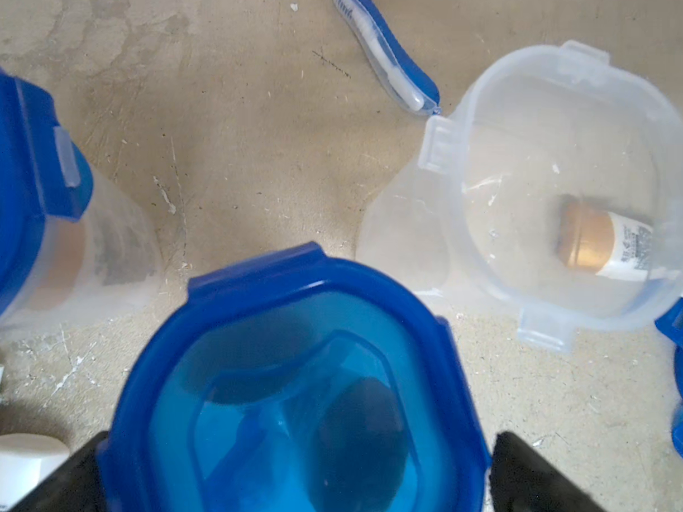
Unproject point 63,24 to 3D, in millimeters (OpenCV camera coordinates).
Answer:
(-179, -140, 222)

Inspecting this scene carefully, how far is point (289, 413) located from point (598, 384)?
258mm

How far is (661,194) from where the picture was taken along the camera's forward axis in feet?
0.42

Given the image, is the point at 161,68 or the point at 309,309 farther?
the point at 161,68

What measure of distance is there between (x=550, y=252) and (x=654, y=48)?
0.594 ft

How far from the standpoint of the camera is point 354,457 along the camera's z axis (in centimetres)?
9.0

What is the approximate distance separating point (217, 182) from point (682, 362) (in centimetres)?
32.7

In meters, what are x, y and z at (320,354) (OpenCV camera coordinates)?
(-0.005, 0.022, 0.091)

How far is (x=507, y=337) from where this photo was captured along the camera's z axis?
0.849ft

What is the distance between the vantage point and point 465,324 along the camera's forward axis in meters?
0.25

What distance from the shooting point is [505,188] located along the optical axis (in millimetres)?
271

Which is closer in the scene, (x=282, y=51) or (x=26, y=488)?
(x=26, y=488)

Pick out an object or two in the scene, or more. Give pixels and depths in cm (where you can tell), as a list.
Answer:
- lidded cup (295,363)
- white bottle (10,473): 17.4 cm

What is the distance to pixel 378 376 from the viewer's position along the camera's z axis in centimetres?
9.3

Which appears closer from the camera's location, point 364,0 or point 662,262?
point 662,262

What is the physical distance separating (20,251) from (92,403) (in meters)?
0.16

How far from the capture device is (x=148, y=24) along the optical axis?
0.765ft

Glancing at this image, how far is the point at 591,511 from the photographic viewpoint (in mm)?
75
